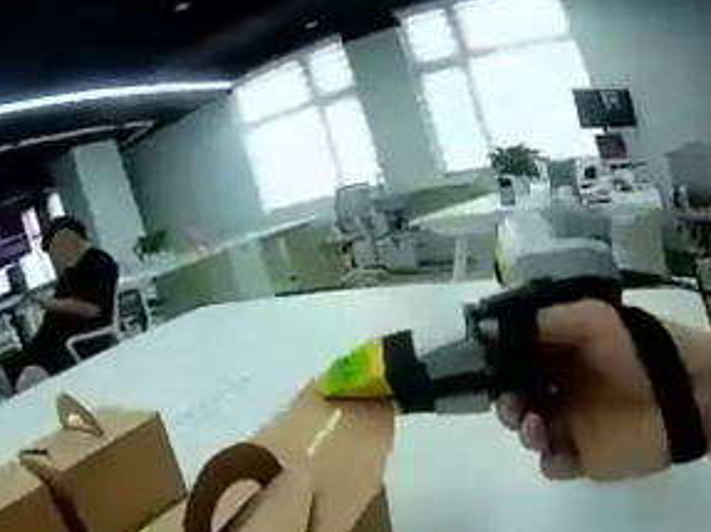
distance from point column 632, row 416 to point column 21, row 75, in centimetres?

420.9cm.

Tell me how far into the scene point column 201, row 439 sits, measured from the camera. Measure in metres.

0.506m.

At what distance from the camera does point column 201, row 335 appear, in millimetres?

1008mm.

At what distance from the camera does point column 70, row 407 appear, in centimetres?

35.1cm.

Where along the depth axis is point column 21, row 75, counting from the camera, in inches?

125.8in.

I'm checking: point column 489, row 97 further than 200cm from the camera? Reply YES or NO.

YES.

